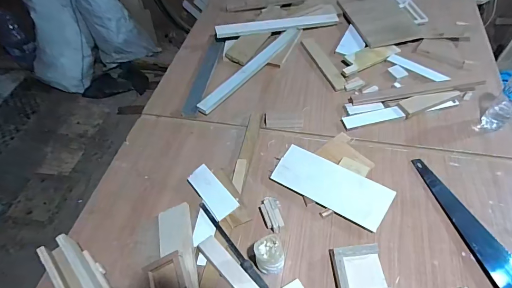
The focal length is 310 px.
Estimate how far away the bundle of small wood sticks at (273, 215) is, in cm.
77.6
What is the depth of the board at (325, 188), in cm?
80.8
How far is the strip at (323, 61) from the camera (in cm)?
114.1
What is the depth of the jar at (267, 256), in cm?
68.9
